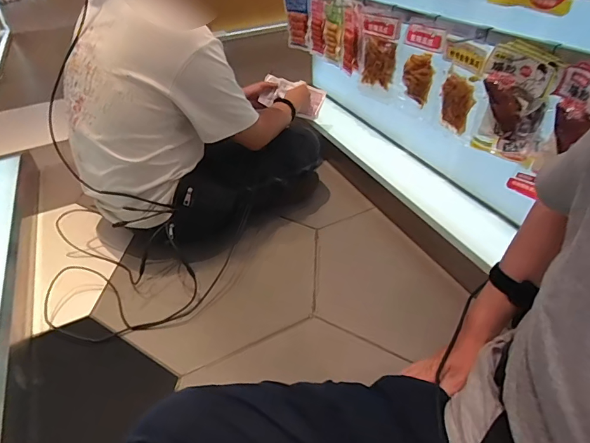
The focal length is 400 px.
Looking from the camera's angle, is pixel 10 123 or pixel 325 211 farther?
pixel 10 123

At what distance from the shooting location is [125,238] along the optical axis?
1.098m

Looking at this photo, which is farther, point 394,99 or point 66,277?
point 394,99

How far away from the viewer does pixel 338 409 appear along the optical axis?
1.682ft

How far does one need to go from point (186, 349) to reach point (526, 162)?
809 millimetres

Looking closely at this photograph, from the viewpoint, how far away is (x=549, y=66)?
0.708 meters

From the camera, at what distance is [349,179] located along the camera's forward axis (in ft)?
4.189

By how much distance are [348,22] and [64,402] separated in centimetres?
125.8

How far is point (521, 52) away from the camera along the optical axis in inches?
30.21

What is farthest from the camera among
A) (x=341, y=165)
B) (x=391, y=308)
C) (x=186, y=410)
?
(x=341, y=165)

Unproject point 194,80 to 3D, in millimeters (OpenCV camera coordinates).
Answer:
(-213, -299, 854)

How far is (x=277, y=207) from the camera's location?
1138mm

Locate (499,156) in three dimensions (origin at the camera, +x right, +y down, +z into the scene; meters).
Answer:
(0.445, -0.142, 0.879)

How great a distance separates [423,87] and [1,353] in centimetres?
117.0

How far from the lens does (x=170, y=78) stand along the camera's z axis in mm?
836

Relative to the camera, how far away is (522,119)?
78.9 centimetres

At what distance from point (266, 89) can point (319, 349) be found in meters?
0.869

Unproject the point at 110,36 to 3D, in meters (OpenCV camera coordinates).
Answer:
(-0.374, -0.374, 0.817)

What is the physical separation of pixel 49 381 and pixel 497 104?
3.431 feet

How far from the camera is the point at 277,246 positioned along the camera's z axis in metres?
1.052

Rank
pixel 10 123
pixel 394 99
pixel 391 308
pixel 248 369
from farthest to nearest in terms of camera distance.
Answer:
1. pixel 10 123
2. pixel 394 99
3. pixel 391 308
4. pixel 248 369

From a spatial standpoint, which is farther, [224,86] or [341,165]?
[341,165]

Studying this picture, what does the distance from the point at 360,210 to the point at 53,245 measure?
2.854 ft
